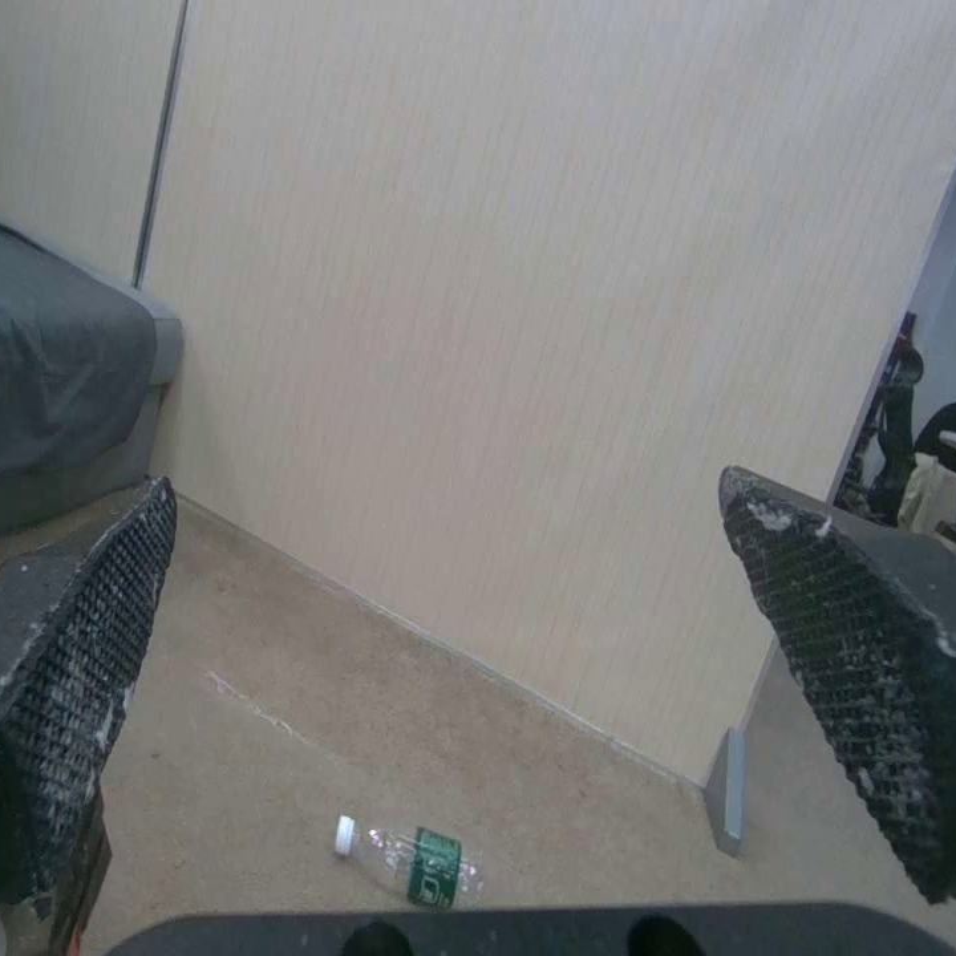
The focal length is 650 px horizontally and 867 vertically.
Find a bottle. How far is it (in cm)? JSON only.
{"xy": [420, 865], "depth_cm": 75.5}
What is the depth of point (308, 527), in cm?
136.1
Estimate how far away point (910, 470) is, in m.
4.066
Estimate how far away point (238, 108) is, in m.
1.255
